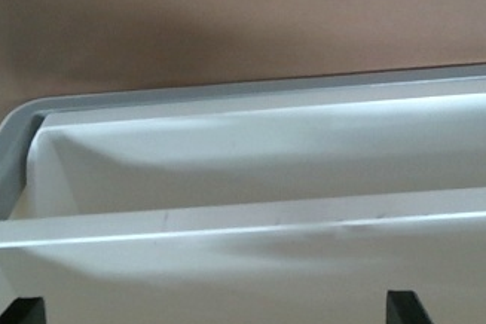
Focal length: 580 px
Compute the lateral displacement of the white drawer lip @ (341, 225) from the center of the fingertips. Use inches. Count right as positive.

1.5

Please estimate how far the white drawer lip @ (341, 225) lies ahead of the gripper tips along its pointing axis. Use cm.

3.1

